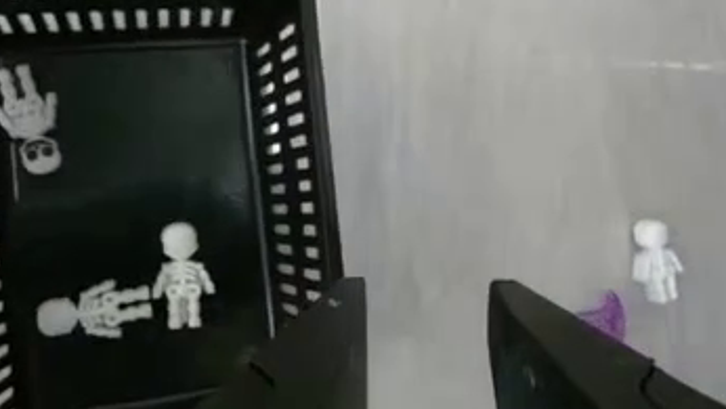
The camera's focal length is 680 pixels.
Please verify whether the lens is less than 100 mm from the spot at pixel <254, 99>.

no

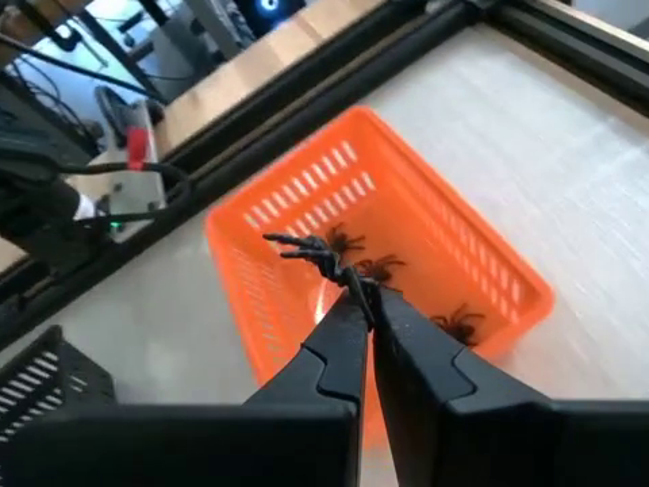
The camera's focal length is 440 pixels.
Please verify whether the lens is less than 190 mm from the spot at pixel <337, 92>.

no

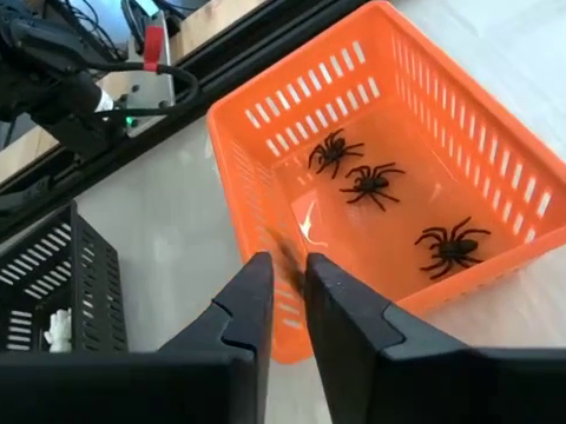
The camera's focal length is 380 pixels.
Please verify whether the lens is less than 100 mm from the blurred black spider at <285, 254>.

no

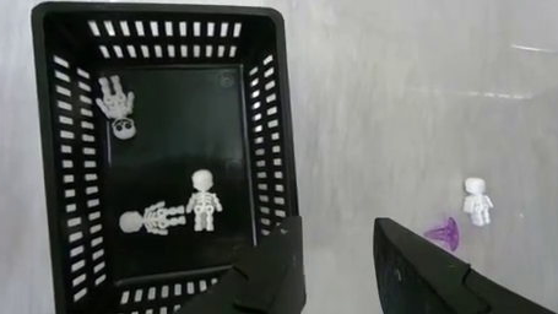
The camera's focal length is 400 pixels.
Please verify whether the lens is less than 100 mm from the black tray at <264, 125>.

no

